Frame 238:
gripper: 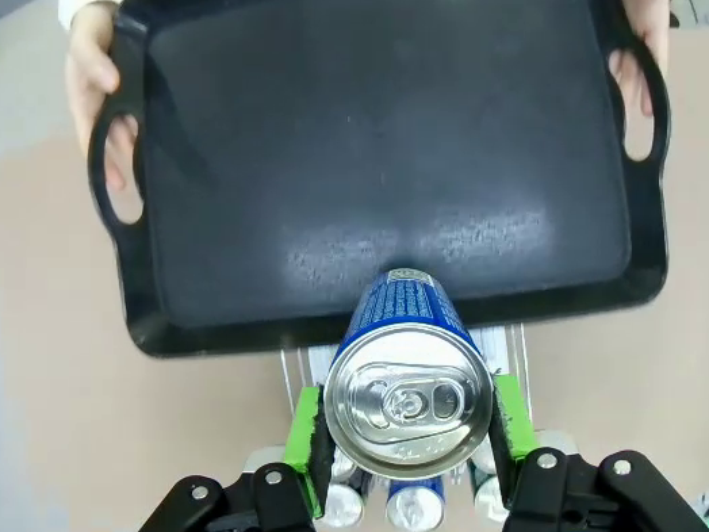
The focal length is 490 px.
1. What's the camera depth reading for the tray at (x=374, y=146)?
33.4 centimeters
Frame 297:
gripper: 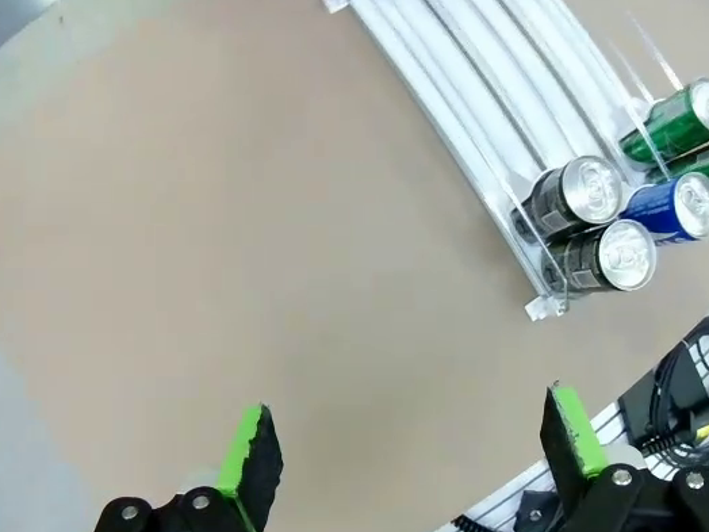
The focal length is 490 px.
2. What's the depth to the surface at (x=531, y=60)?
45.1 centimeters
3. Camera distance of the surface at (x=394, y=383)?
43.3 centimeters
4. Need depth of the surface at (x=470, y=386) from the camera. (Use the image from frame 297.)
43.5 centimeters
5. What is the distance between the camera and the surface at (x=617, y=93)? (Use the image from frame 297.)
45.5 centimeters
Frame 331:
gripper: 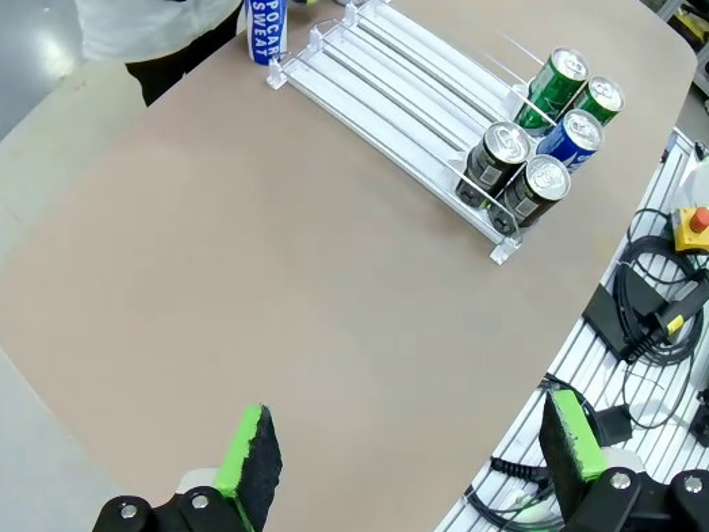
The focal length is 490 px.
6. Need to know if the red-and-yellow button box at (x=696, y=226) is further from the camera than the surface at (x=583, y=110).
yes
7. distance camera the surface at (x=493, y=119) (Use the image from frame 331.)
62.6 centimeters
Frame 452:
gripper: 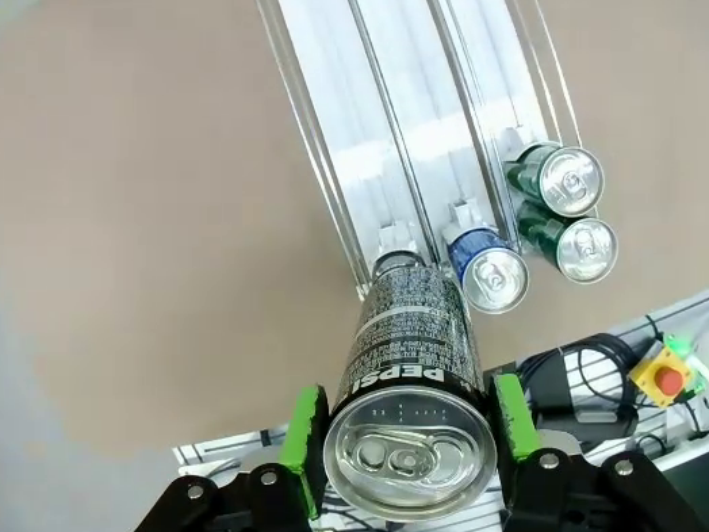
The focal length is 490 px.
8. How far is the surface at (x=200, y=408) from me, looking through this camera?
56.9 centimeters
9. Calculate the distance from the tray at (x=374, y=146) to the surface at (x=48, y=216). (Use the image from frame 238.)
49.7 centimeters
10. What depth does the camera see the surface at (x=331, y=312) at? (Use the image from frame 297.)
43.5 centimeters
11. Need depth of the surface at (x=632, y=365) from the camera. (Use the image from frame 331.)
70.3 centimeters
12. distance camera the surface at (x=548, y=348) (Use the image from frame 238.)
50.1 centimeters
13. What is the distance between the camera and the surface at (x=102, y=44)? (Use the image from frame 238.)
31.9 centimeters
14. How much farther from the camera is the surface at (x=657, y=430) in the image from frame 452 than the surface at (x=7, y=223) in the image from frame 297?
26.3 centimeters
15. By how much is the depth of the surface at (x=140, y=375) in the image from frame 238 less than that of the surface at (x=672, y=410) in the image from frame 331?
13.0 centimeters
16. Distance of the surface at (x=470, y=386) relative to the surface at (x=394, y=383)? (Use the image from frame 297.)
7.1 centimeters
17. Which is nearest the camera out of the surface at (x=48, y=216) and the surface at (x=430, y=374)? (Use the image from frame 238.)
the surface at (x=430, y=374)
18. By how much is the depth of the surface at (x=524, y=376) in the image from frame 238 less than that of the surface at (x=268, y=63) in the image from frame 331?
10.9 centimeters
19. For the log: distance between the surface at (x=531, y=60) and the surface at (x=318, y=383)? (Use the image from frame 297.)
38.2 centimeters
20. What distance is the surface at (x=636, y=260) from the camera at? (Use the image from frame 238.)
30.9 centimeters
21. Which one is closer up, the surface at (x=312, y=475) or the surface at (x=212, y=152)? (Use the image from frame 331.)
the surface at (x=312, y=475)
